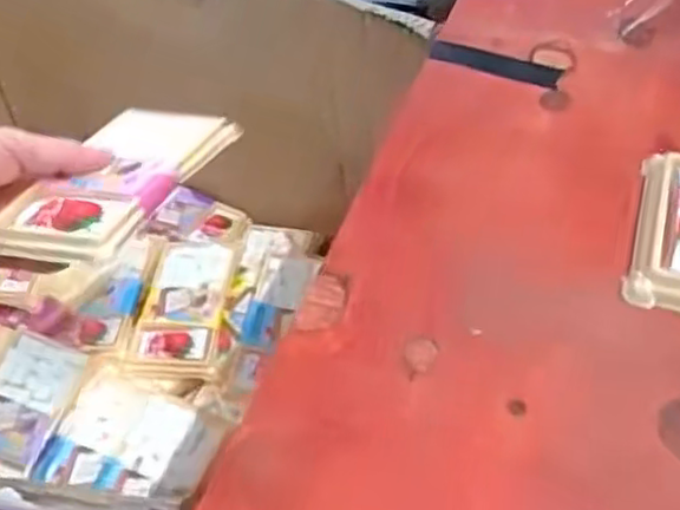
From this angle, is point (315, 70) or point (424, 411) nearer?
point (424, 411)

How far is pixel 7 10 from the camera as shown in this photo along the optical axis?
71.5cm

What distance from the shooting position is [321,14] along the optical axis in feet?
1.939

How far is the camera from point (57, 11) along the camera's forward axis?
27.83 inches

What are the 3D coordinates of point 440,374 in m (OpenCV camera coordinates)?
(0.035, 0.042, 0.287)

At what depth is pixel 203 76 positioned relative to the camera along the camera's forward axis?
69.5 cm

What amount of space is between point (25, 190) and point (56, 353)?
0.284 metres

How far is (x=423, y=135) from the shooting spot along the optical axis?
36.3 centimetres

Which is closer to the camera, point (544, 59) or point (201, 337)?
point (544, 59)

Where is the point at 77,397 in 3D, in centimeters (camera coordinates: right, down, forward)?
(-20.7, 11.1, 63.6)

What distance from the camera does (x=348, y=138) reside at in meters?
0.682

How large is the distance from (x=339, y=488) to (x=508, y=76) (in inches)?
8.98

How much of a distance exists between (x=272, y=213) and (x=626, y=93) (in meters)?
0.448

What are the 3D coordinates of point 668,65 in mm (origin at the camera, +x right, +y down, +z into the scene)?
(165, -95, 392)

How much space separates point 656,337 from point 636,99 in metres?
0.136

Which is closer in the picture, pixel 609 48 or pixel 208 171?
pixel 609 48

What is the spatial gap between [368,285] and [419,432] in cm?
6.3

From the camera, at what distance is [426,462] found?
268 mm

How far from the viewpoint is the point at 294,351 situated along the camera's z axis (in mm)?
297

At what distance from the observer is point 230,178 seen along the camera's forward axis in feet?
2.501

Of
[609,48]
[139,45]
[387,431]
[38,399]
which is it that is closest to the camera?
[387,431]

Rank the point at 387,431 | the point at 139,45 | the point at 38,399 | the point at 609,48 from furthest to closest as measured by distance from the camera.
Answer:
the point at 139,45 → the point at 38,399 → the point at 609,48 → the point at 387,431

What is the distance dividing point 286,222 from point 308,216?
0.027 meters
